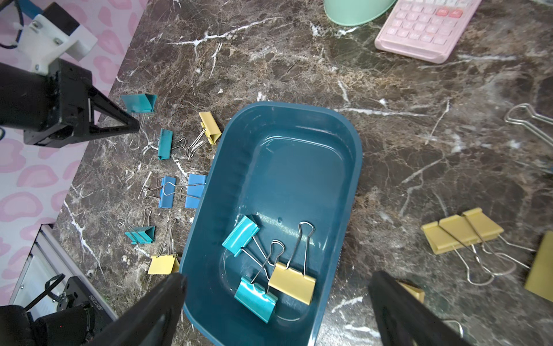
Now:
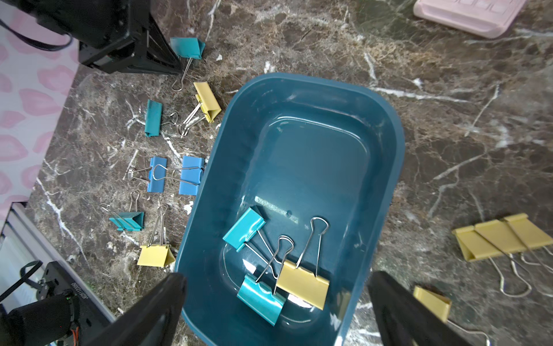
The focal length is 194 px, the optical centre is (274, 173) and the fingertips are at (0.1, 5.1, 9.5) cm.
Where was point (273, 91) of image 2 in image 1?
[261, 116]
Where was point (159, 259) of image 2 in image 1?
[167, 267]
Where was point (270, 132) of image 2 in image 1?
[262, 150]
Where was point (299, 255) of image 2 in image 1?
[289, 257]
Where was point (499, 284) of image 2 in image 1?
[466, 274]
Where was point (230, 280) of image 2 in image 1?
[229, 283]
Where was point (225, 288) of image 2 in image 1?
[224, 291]
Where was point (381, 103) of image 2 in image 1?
[344, 121]
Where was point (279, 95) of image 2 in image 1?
[267, 118]
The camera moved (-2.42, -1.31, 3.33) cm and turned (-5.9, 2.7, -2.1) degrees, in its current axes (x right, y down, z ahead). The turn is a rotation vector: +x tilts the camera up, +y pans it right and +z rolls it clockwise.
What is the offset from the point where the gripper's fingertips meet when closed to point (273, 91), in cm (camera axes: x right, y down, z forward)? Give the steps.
Same point in image 1: (261, 116)
Lens distortion: small
Without the rotation = (261, 116) rotated by (5.9, -2.7, 2.1) degrees = (254, 93)
Parallax in x = 254 - 273 = -19 px
Pixels from centre = 254 - 274 = -20 px
Depth = (focal length * move right - pixels from centre * move ahead) / parallax = (194 * (-2.42) - (-20) * 3.33) / (-19) = (-469.48 - (-66.6)) / (-19) = -402.88 / (-19) = 21.2 cm
Right of the camera ~ -0.1 cm
Down from the camera ~ -8.3 cm
Offset = (right, down, depth) - fingertips = (-0.1, -8.3, 21.2) - (0.1, 5.1, 9.5) = (-0.2, -13.4, 11.7) cm
Between the fingers? no
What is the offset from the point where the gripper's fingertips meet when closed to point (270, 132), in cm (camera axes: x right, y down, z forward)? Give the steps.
Same point in image 1: (262, 150)
Lens distortion: small
Without the rotation = (262, 150) rotated by (5.9, -2.7, 2.1) degrees = (254, 129)
Parallax in x = 254 - 270 = -16 px
Pixels from centre = 254 - 274 = -20 px
Depth = (focal length * move right - pixels from centre * move ahead) / parallax = (194 * (-2.42) - (-20) * 3.33) / (-16) = (-469.48 - (-66.6)) / (-16) = -402.88 / (-16) = 25.2 cm
Right of the camera ~ -0.5 cm
Down from the camera ~ -5.0 cm
Offset = (right, down, depth) - fingertips = (-0.5, -5.0, 25.2) - (0.1, 5.1, 9.5) = (-0.6, -10.1, 15.7) cm
Between the fingers? no
